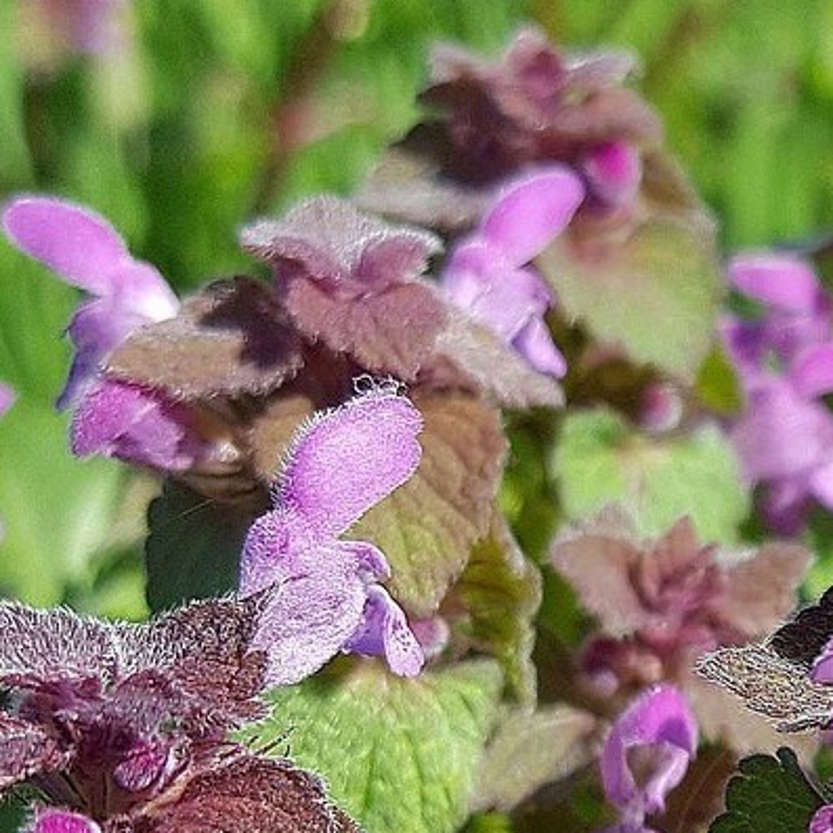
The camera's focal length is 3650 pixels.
(1) How much is the width of the purple flower at pixel (319, 548), in centimetres? Reply in plain English.
Solution: Probably around 0.7 cm.
(2) Find the depth of the purple flower at pixel (319, 548). Give it in centimetres. Reply in plain English.
Solution: I'd say 18.4 cm.
(3) How long is the purple flower at pixel (319, 548), in centimetres? Reply in plain English.
Solution: About 1.4 cm, I think.
